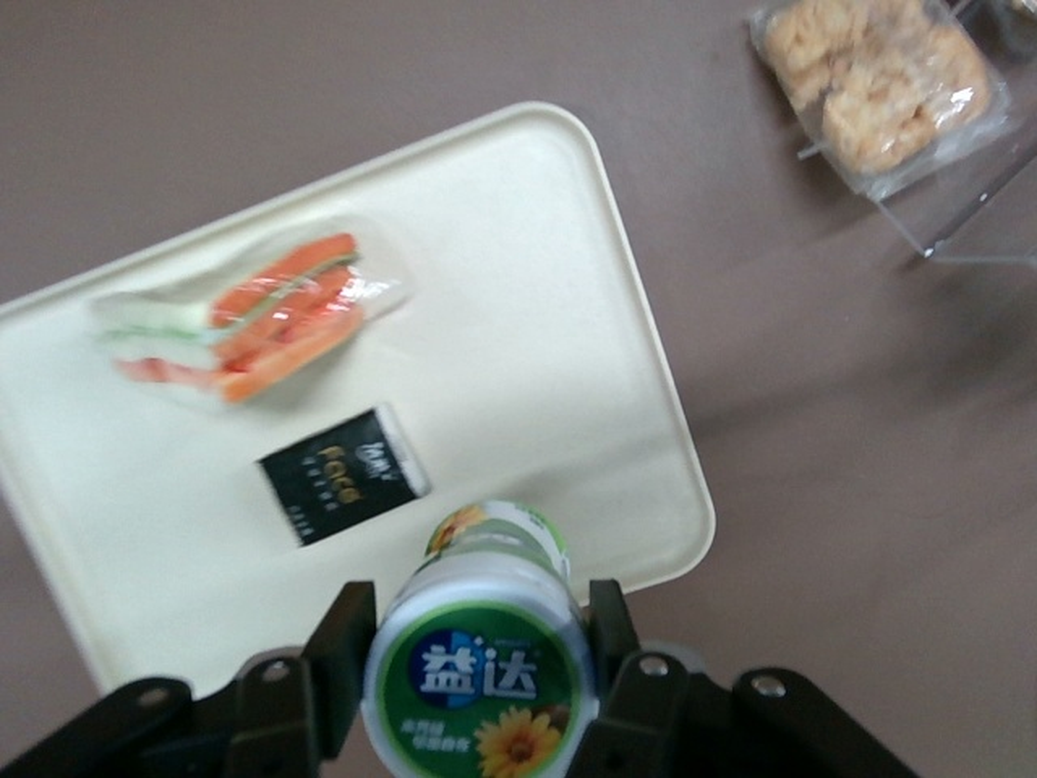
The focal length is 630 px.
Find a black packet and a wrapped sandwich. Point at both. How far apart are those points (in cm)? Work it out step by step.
Black packet: pixel (344, 474), depth ≈ 32.9 cm
Wrapped sandwich: pixel (251, 316), depth ≈ 26.1 cm
Difference across the image ≈ 7.7 cm
Depth difference = 32.9 − 26.1 = 6.8 cm
Total distance = √(difference across the image² + depth difference²) = √(7.7² + 6.8²) = 10.3 cm
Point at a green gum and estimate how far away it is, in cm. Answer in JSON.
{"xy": [473, 657], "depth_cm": 13.3}
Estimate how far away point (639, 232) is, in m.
0.333
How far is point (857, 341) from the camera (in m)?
0.336
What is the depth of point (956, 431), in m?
0.342
